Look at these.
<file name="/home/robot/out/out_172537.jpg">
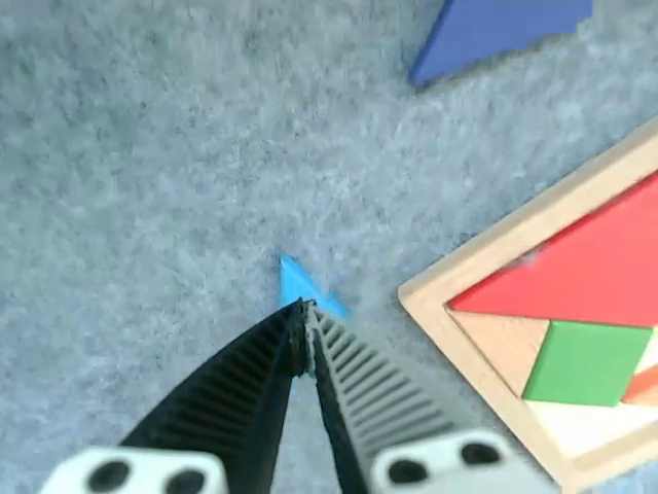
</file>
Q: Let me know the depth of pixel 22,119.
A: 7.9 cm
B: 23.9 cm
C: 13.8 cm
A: C
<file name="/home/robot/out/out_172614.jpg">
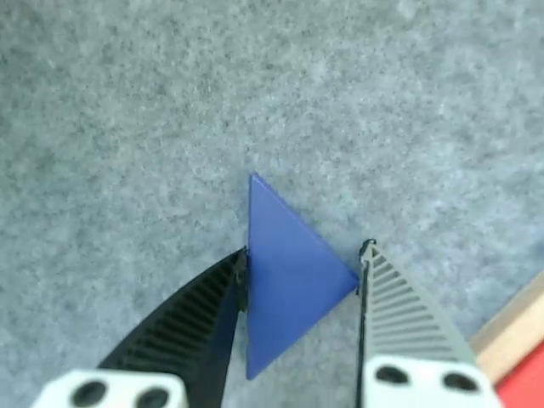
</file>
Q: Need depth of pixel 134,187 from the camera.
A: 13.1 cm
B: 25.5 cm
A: A
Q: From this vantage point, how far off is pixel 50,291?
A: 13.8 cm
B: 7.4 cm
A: A
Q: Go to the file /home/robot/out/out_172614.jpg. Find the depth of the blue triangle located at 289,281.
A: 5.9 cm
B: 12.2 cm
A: B
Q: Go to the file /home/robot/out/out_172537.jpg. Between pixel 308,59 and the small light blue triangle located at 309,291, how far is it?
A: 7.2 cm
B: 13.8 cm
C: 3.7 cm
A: A
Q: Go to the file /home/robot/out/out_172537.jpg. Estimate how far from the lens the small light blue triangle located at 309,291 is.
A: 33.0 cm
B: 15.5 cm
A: B
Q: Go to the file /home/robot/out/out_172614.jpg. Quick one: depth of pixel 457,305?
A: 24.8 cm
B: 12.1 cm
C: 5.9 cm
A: B
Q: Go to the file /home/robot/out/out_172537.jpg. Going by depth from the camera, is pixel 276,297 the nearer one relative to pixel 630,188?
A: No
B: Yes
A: A
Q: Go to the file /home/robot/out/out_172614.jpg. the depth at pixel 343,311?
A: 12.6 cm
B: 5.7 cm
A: A
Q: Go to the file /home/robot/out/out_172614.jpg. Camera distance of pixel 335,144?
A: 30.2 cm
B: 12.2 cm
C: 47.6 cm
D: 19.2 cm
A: B
